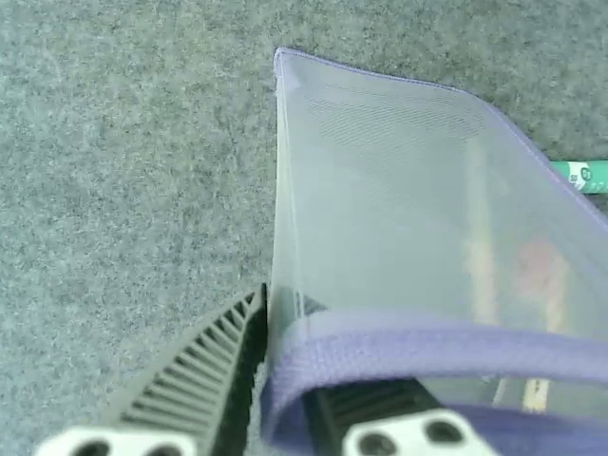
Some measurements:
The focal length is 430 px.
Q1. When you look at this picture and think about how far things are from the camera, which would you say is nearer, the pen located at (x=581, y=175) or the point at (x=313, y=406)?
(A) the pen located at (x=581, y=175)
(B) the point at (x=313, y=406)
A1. B

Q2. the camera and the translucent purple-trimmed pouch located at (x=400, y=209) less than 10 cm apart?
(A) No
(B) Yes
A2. A

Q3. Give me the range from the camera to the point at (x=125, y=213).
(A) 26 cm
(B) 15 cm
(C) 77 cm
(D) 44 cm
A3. A

